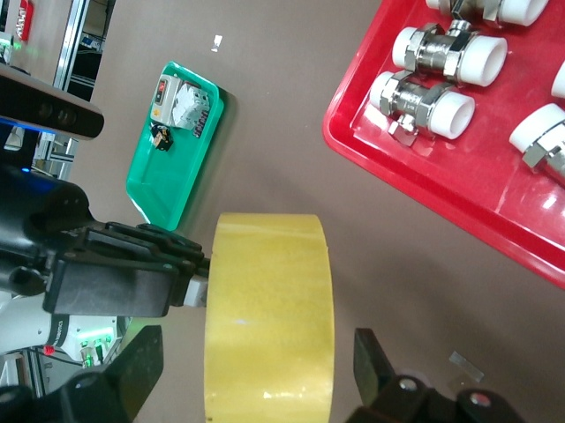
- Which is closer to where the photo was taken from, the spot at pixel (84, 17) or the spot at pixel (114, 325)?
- The spot at pixel (114, 325)
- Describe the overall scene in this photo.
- A robot workspace is seen from above, with a large yellow roll in front of a grey-brown surface. A red tray of metal fittings with white ends sits at the upper right, and a smaller green tray with a few small parts sits at the upper left. Black robot or gripper parts show along the left and bottom edges.
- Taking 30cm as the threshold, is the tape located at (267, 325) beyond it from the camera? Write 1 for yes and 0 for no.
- 0
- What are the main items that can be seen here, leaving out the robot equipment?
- Yellow roll, red tray, green tray, metal fittings, small parts
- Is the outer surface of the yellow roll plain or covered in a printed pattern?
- Plain
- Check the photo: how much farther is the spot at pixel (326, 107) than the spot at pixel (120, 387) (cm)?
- Around 36.1cm
